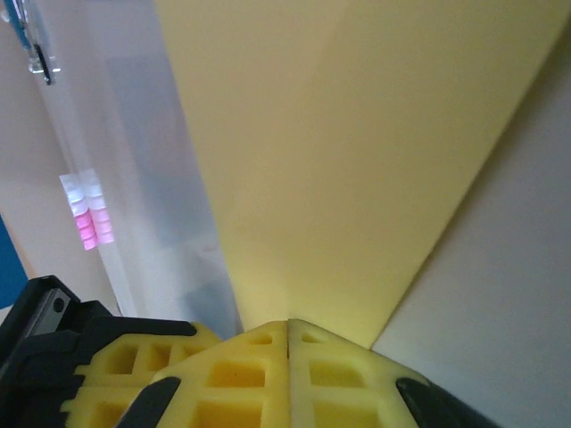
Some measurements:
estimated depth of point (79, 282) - 27in
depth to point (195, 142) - 5in
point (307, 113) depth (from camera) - 3in
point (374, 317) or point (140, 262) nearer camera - Point (374, 317)
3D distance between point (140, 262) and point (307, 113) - 11in
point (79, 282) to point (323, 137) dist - 30in
